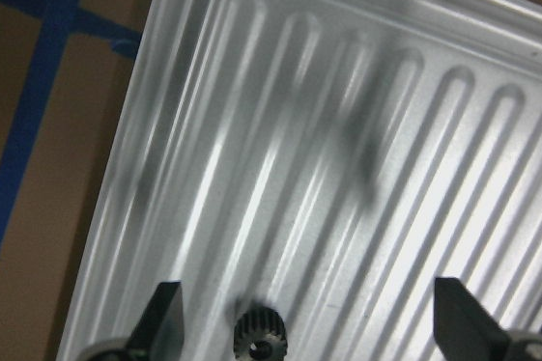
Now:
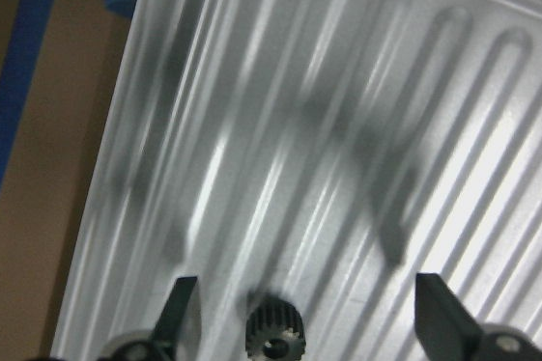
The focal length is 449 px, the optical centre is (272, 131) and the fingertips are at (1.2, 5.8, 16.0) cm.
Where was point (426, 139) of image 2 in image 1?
[389, 159]
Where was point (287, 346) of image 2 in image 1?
[271, 348]
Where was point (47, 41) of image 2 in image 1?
[60, 76]
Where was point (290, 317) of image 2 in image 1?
[273, 320]
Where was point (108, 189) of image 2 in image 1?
[117, 188]
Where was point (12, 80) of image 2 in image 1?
[27, 111]
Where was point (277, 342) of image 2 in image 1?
[262, 344]
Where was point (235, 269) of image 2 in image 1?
[224, 279]
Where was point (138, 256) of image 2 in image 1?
[138, 263]
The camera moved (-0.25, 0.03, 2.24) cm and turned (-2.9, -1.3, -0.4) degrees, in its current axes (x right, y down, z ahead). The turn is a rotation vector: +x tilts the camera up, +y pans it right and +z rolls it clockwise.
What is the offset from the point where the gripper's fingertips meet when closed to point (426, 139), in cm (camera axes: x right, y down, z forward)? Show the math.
Same point in image 1: (389, 159)
Lens distortion: small
Corrected for the turn = (389, 159) rotated by (2.9, 1.3, 0.4) degrees = (400, 137)
Shift in x = 400 − 426 = -26 px
Pixels from centre = 400 − 272 = 128 px
Depth = (focal length × move right − pixels from centre × move ahead) / shift = (449 × (-0.25) − 128 × 2.24) / (-26) = (-112.25 − 286.72) / (-26) = -398.97 / (-26) = 15.3 cm
Right of the camera = (x − centre x) × depth / focal length = (426 − 272) × 15.3 / 449 = 5.2 cm
Down from the camera = (y − centre y) × depth / focal length = (139 − 131) × 15.3 / 449 = 0.3 cm
Offset = (right, down, depth) − fingertips = (5.2, 0.3, 15.3) − (1.2, 5.8, 16.0) = (4.0, -5.5, -0.7) cm
If I closed now, would that point be between the fingertips? no
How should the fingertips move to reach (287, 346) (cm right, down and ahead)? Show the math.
Same point in image 1: (271, 348)
Lens distortion: small
Corrected for the turn = (271, 348) rotated by (2.9, 1.3, 0.4) degrees = (280, 321)
Shift in y = 321 − 346 = -25 px
Pixels from centre = 321 − 131 = 190 px
Depth = (focal length × move down − pixels from centre × move ahead) / shift = (449 × 0.03 − 190 × 2.24) / (-25) = (13.47 − 425.6) / (-25) = -412.13 / (-25) = 16.5 cm
Right of the camera = (x − centre x) × depth / focal length = (287 − 272) × 16.5 / 449 = 0.6 cm
Down from the camera = (y − centre y) × depth / focal length = (346 − 131) × 16.5 / 449 = 7.9 cm
Offset = (right, down, depth) − fingertips = (0.6, 7.9, 16.5) − (1.2, 5.8, 16.0) = (-0.6, 2.1, 0.5) cm
If I closed now, would that point be between the fingertips? no
